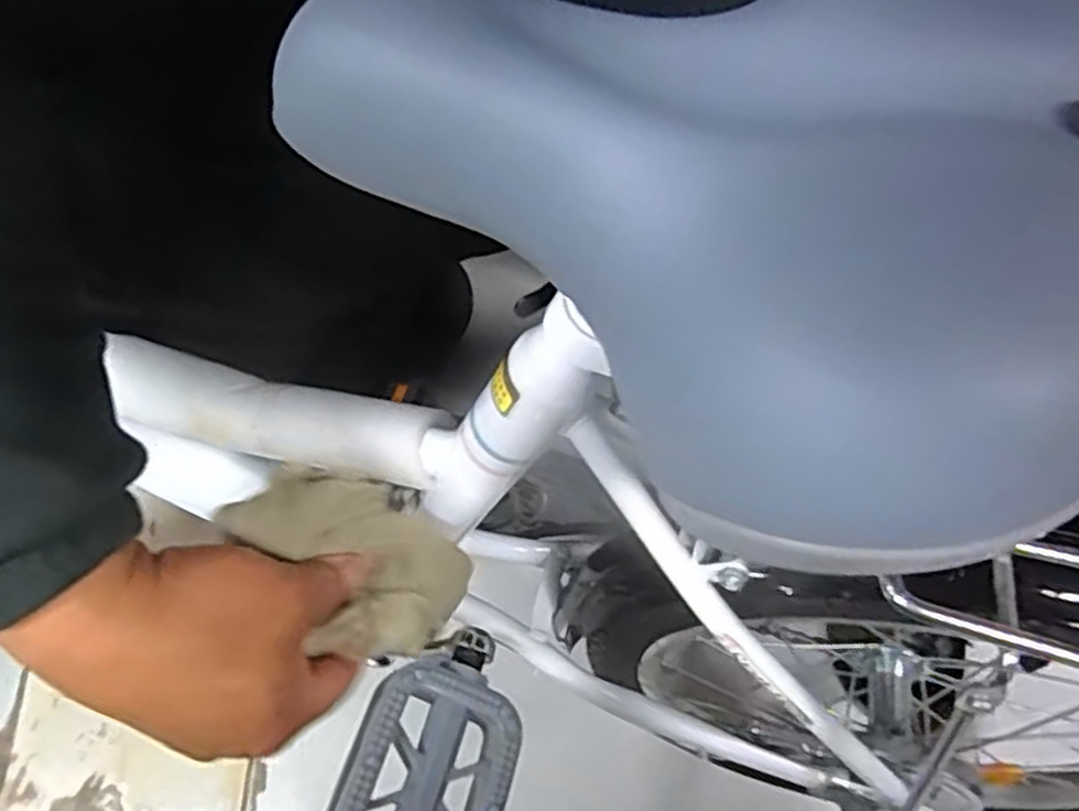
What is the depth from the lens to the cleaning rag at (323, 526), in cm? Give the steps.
Edges: (282, 465), (418, 654)
Real size across the view ~ 10.8 cm
Apparent size = sqrt((418 - 282)**2 + (654 - 465)**2) = 233 px
Focal length ~ 810 px
Distance from the camera = focal length * real size / apparent size = 810 * 10.8 / 233 = 37.5 cm
